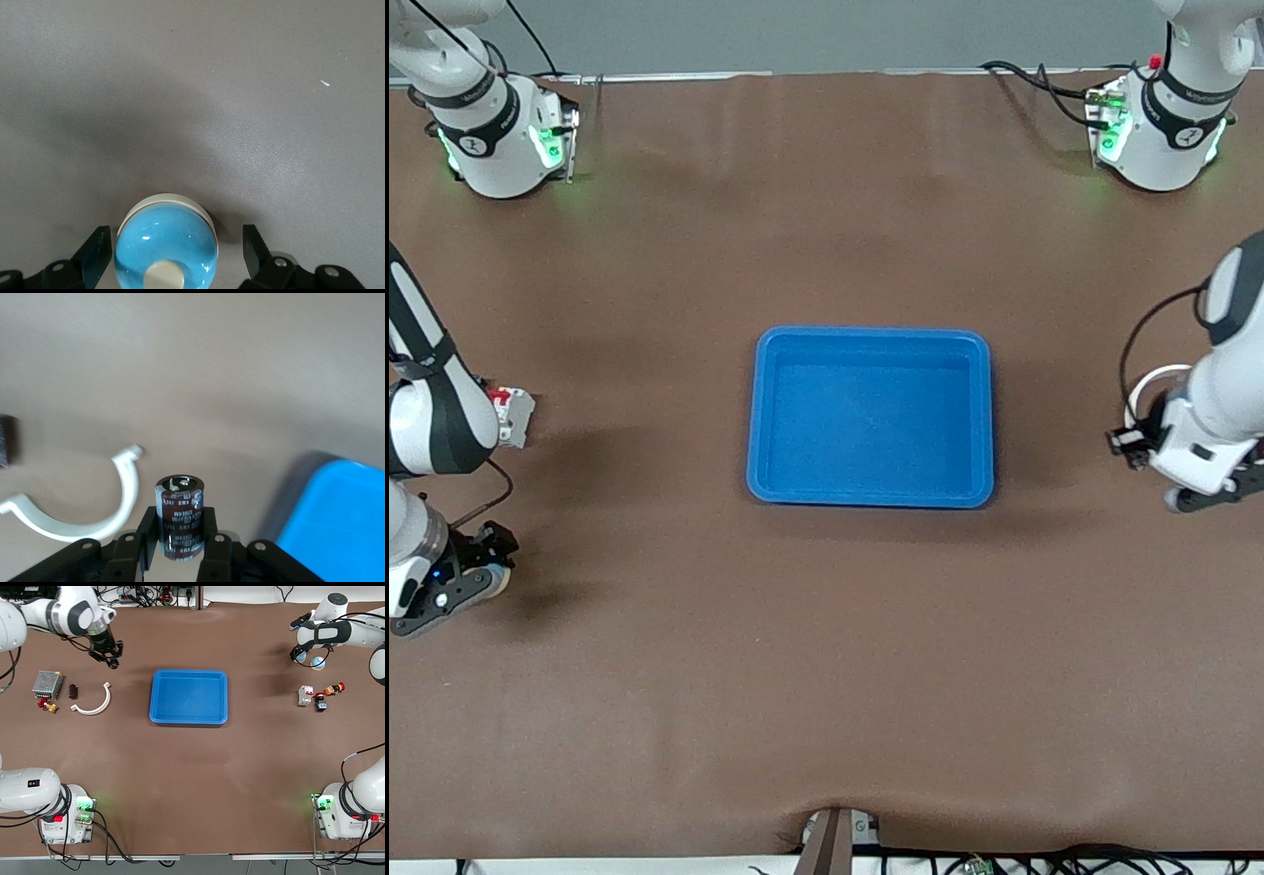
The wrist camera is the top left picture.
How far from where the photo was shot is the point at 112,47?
148 millimetres

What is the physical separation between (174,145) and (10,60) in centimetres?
11.5

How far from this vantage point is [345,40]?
0.495ft

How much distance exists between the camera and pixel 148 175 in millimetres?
152

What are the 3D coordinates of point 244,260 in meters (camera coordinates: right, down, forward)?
(0.035, 0.077, 0.157)

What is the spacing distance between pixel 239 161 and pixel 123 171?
75 millimetres

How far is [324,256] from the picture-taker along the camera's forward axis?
0.156 meters

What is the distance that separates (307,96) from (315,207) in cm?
7.2

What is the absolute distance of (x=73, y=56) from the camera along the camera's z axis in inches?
5.82

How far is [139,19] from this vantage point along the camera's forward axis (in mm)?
148

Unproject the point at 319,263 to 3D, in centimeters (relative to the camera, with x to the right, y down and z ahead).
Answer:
(8.5, 8.0, 15.7)

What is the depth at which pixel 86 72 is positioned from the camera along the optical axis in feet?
0.487

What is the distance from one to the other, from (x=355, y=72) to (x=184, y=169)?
127 millimetres

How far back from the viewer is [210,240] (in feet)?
0.416

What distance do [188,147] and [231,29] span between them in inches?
3.12

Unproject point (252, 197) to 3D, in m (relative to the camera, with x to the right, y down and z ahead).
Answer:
(0.039, 0.034, 0.154)

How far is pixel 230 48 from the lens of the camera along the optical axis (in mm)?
150

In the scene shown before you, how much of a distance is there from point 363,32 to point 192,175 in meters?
0.142
